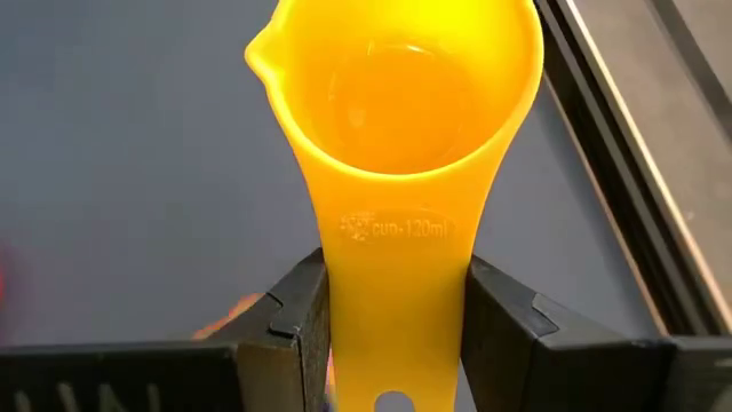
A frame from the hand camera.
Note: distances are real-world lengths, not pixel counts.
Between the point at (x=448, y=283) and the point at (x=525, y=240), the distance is 16.2 cm.
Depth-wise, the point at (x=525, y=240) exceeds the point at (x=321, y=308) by 14.9 cm.
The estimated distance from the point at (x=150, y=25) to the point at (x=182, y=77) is 4.4 cm.
